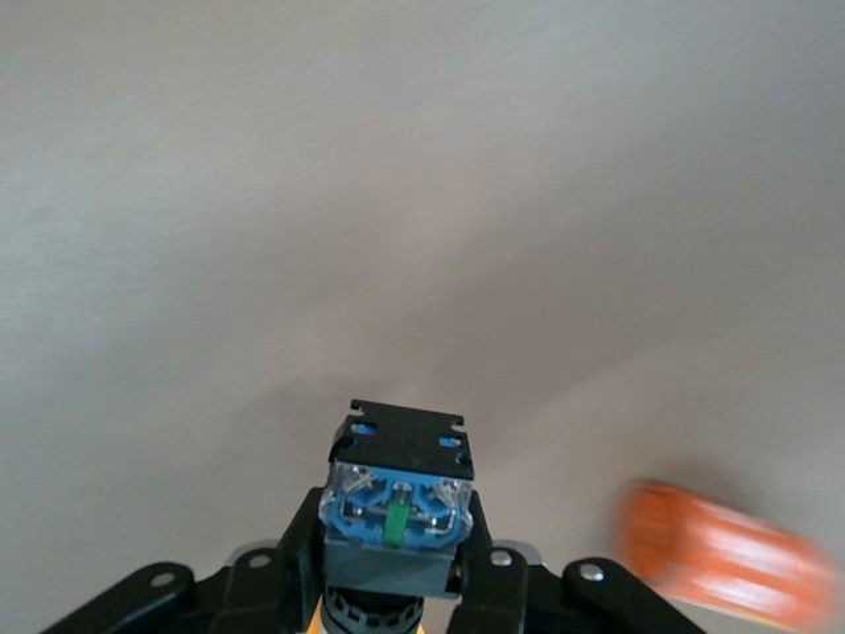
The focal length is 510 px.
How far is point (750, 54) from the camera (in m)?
0.170
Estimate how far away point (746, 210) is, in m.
0.191
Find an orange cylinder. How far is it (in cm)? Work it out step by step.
Pixel: (703, 554)
Edges: (712, 607), (743, 514)
Size in the image = √((743 − 712)² + (607 − 514)²) = 98 px
True size ≈ 4.0 cm
Depth = focal length × true size ÷ size in the image = 510 × 4.0 ÷ 98 = 20.8 cm
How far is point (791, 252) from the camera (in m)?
0.199
